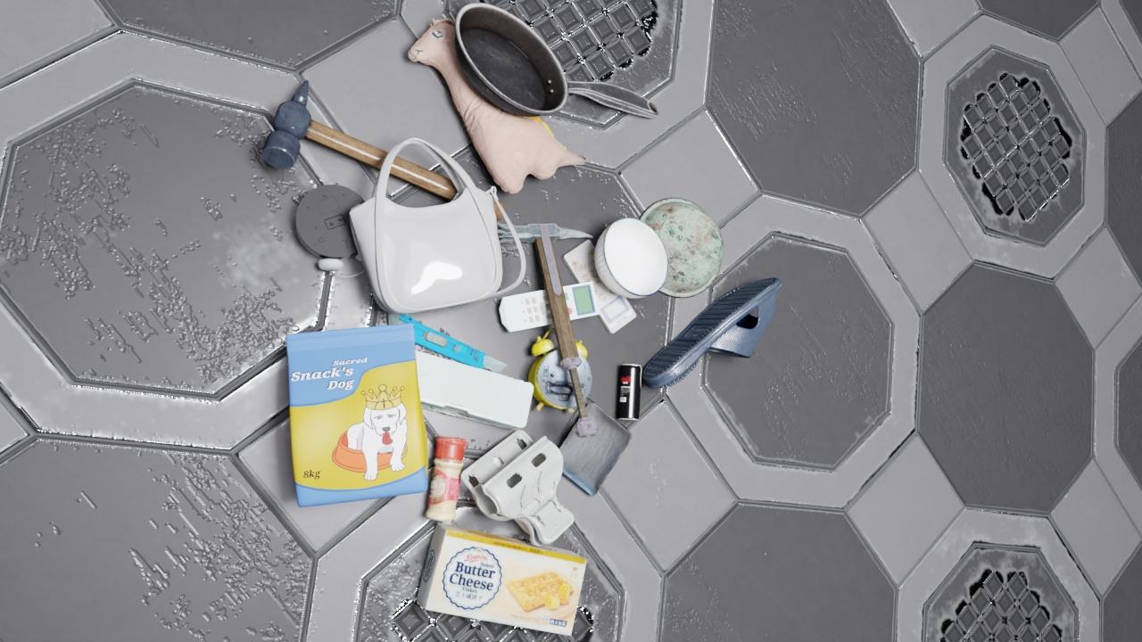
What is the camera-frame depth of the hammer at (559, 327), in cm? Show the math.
Edges: (515, 227), (585, 437)
True size across the view ≈ 30.5 cm
Apparent size = √((585 − 515)² + (437 − 227)²) = 221 px
Focal length ≈ 820 px
Distance from the camera = focal length × true size / apparent size = 820 × 30.5 / 221 = 113.2 cm
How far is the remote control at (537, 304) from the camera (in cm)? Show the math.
Edges: (499, 316), (598, 297)
True size across the view ≈ 14.4 cm
Apparent size = √((598 − 499)² + (316 − 297)²) = 101 px
Distance from the camera = focal length × true size / apparent size = 820 × 14.4 / 101 = 116.9 cm
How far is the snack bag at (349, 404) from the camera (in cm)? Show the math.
Edges: (357, 328), (357, 501)
True size across the view ≈ 21.1 cm
Apparent size = 501 − 328 = 173 px
Distance from the camera = focal length × true size / apparent size = 820 × 21.1 / 173 = 100.0 cm
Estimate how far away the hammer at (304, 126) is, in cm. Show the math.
Edges: (296, 91), (452, 198)
True size across the view ≈ 25.3 cm
Apparent size = √((452 − 296)² + (198 − 91)²) = 189 px
Distance from the camera = focal length × true size / apparent size = 820 × 25.3 / 189 = 109.8 cm
